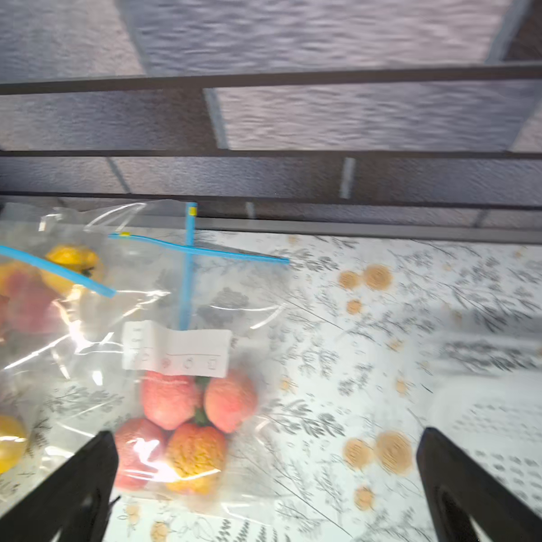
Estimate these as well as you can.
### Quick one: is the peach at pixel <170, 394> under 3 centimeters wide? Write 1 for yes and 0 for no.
0

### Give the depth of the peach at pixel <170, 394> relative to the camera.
34.5 centimeters.

